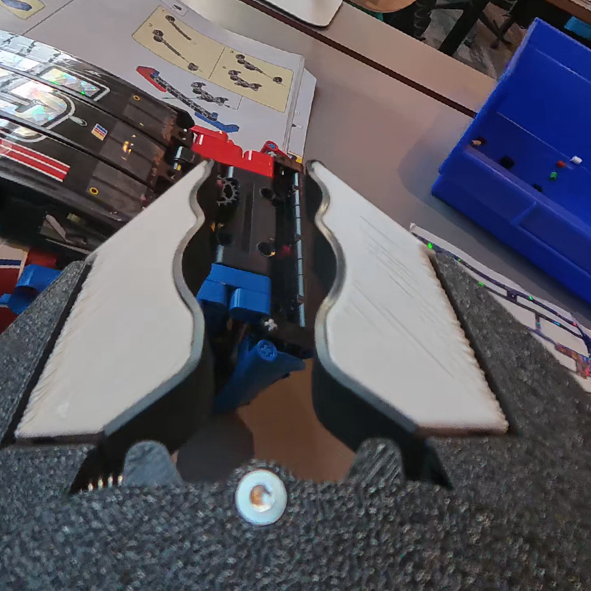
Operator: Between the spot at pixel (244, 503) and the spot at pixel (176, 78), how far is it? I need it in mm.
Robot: About 306 mm.
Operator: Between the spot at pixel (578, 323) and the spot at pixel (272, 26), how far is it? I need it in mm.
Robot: About 370 mm.
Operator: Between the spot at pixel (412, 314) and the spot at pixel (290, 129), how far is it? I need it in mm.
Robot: About 267 mm.
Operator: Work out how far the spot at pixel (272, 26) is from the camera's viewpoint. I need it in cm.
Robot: About 41.0 cm.
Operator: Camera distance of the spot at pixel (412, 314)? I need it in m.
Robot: About 0.085 m.
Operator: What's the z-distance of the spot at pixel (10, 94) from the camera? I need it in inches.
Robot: About 5.1 in.
